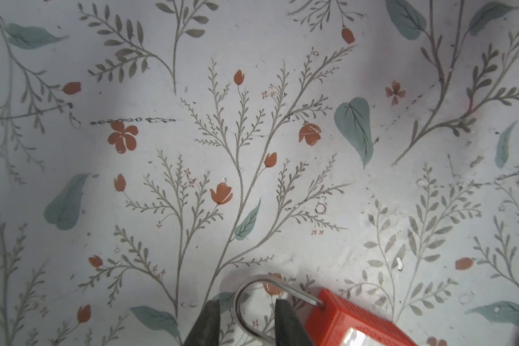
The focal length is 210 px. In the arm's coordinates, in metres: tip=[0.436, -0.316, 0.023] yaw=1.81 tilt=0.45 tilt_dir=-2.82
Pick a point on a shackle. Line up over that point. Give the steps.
Shackle: at (239, 298)
Spot straight below the gripper: (246, 289)
Gap right in the picture ≈ -0.004 m
Gap up in the picture ≈ -0.004 m
Picture right, in the arm's axes = (cos(yaw), sin(yaw)) = (cos(1.81), sin(1.81)) = (-0.237, 0.972)
Picture up, in the arm's axes = (-sin(yaw), cos(yaw)) = (-0.972, -0.237)
Move = gap right × picture right + gap up × picture up = -0.004 × (-0.237, 0.972) + (-0.004) × (-0.972, -0.237) = (0.005, -0.003) m
Goal = tip + move = (0.436, -0.316) + (0.005, -0.003) = (0.441, -0.319) m
Length of the move = √(0.005² + (-0.003)²) = 0.006 m
Lined up to begin with (within 0.02 m)? 0.006 < 0.02, so yes
